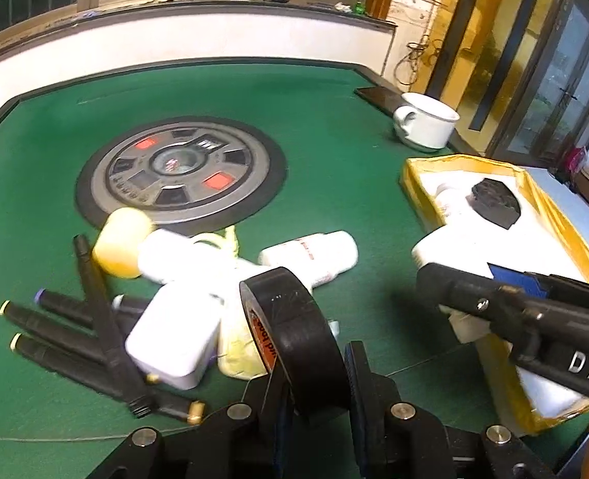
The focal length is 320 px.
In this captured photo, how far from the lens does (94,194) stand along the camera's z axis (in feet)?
0.863

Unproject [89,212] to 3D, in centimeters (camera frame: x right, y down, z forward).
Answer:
(-18.8, -2.9, 24.7)

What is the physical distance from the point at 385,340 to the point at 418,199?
0.159m

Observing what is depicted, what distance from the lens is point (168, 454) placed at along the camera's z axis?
0.204 feet

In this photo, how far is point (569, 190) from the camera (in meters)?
2.573

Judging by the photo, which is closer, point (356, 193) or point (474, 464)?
point (474, 464)

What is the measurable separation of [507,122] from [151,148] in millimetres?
2759

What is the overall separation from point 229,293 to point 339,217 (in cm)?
14.8

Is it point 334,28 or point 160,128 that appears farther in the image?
point 334,28

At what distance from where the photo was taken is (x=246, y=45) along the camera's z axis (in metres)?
1.163

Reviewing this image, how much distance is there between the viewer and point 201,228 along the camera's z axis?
0.250 m

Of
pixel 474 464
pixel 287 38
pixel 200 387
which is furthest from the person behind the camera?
pixel 287 38

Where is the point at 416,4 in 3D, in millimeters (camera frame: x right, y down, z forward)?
(570, -1201, 1186)

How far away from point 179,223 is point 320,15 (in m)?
1.342

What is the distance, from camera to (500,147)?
7.522 feet

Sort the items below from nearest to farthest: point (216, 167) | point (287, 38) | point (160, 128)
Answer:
1. point (216, 167)
2. point (160, 128)
3. point (287, 38)

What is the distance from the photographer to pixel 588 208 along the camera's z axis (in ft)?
7.874

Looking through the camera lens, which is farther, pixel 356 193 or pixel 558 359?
pixel 356 193

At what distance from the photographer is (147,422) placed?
0.142m

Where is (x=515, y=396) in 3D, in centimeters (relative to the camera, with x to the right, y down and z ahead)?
(14.1, 9.9, 14.9)

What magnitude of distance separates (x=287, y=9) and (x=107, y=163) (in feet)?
3.943

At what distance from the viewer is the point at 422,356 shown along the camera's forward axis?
195mm

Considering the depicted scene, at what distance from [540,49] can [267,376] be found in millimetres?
2873
